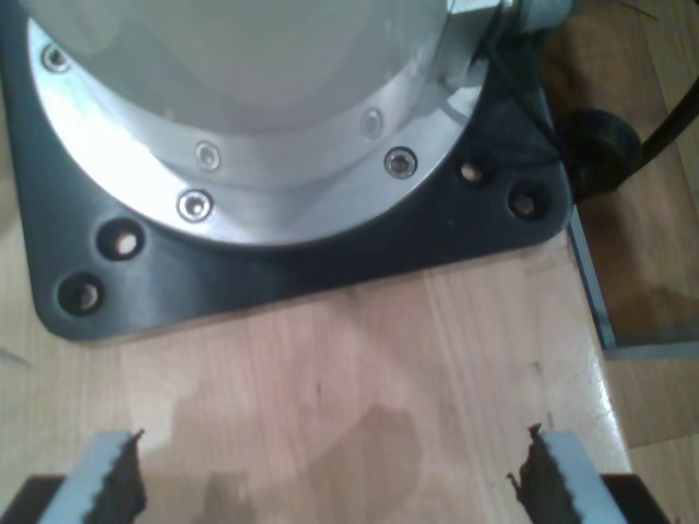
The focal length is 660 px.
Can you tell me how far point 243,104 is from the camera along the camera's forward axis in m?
0.096

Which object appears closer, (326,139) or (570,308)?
(326,139)

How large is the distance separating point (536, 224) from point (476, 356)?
0.041m

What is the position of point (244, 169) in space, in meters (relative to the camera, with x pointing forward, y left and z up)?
(0.125, 0.020, 0.018)

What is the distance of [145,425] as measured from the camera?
0.603 feet

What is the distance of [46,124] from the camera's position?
0.186 m

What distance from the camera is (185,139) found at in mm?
112

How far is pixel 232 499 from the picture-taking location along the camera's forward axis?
0.598 ft

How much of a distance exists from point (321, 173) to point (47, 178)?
3.65 inches

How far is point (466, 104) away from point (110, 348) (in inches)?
4.57

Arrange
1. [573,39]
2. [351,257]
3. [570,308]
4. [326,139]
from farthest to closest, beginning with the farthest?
[573,39], [570,308], [351,257], [326,139]

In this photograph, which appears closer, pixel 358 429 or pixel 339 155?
pixel 339 155

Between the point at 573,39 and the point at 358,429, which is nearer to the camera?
the point at 358,429

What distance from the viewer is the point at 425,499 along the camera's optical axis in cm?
18.5

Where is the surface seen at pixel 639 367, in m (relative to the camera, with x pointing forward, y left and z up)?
(0.906, -0.389, -0.135)

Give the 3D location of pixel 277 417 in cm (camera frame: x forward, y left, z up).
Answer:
(18.6, 2.0, -4.2)

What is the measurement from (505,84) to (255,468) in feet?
0.400

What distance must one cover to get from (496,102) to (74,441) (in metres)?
0.144

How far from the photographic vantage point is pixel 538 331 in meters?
0.191

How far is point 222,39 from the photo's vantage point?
0.078 metres

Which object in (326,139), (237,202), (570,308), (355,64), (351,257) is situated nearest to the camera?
(355,64)

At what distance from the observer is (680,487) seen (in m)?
0.889

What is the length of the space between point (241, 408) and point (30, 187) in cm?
8.4
